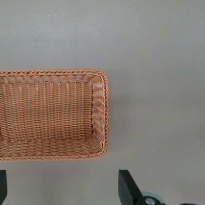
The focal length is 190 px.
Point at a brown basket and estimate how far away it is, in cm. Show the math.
Pixel: (39, 74)
Endpoints: (40, 70), (42, 159)
Apparent span = sqrt((42 - 40)^2 + (159 - 70)^2) = 89 px
Physical span ≈ 23.9 cm
Depth = focal length * physical span / apparent span = 190 * 23.9 / 89 = 51.0 cm
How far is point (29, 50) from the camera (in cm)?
52.1
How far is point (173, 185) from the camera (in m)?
0.627
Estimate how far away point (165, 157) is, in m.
0.605
